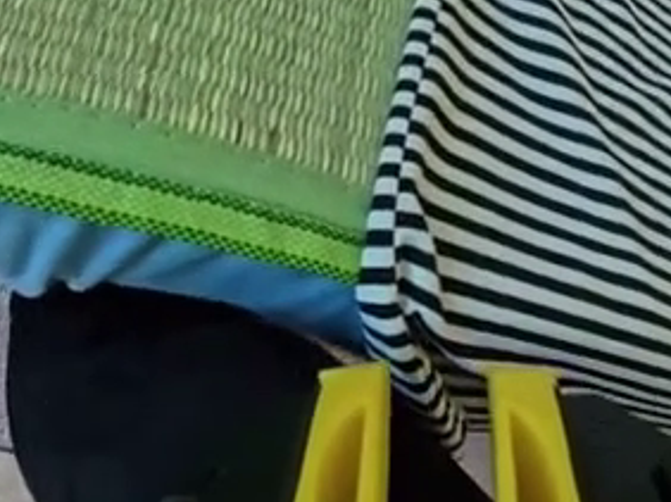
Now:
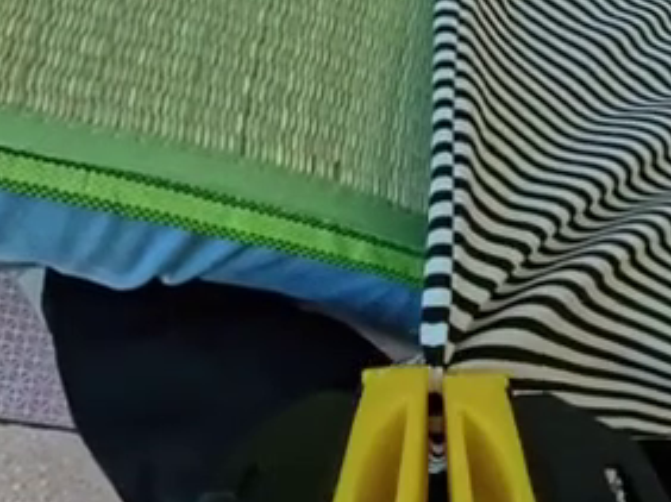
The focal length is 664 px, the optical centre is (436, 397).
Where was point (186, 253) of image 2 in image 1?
[84, 249]
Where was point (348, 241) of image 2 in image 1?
[285, 231]
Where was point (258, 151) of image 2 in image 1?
[164, 112]
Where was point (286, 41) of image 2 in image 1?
out of view
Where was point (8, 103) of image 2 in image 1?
out of view
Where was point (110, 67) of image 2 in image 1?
out of view
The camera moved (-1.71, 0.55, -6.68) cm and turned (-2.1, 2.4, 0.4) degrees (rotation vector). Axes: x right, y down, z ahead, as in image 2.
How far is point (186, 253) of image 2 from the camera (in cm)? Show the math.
Same point in image 1: (84, 249)
Lens distortion: too large to triangulate
Depth by eye ≈ 23.6 cm
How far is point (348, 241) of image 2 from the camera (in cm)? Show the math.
Same point in image 1: (285, 231)
Lens distortion: small
Without the rotation = (285, 231) rotated by (2.1, -2.4, -0.4) degrees = (253, 204)
Parallax in x = 253 - 348 = -95 px
Pixels from centre = 253 - 436 = -183 px
Depth = (focal length * move right - pixels from centre * move ahead) / parallax = (664 * (-1.71) - (-183) * (-6.68)) / (-95) = (-1135.44 - 1222.44) / (-95) = -2357.88 / (-95) = 24.8 cm
